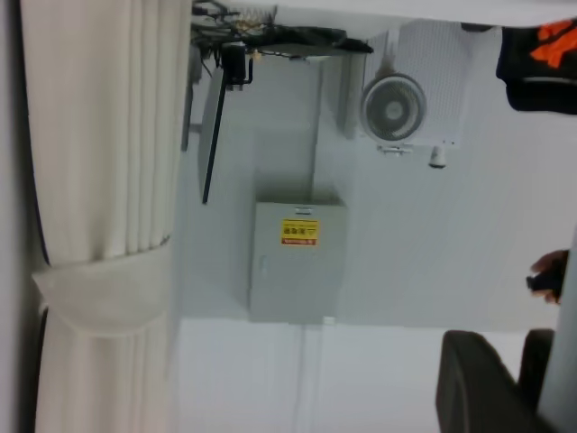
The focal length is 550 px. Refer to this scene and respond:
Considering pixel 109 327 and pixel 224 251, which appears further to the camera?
pixel 224 251

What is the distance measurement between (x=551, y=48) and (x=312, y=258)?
5.183 feet

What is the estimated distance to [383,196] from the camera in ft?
10.284

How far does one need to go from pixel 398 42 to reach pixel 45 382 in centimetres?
255.4

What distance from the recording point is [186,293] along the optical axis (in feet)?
10.366

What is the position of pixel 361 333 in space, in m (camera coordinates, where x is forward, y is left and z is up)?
(3.286, -0.463, -0.671)

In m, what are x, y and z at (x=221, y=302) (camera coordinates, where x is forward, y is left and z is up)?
(3.185, 0.362, -0.474)

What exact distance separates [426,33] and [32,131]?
2582 mm

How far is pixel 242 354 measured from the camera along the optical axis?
3253 millimetres

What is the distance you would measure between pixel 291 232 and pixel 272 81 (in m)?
0.834

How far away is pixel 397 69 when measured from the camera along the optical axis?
2.832 m

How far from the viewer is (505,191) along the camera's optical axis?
10.417ft

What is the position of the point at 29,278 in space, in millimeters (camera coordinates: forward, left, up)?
(704, 324, -73)

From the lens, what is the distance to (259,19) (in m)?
1.411

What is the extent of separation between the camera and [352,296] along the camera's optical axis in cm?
323.6

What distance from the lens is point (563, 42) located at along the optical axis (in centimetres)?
218.0

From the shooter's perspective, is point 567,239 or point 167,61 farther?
point 567,239

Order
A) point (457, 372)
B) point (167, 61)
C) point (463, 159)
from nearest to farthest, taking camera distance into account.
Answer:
point (457, 372), point (167, 61), point (463, 159)

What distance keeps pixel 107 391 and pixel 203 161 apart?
2.979 feet

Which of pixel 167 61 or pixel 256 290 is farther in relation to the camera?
pixel 256 290

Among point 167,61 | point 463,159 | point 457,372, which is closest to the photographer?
point 457,372

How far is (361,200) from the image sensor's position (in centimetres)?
313.2

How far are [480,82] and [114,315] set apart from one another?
2.815m
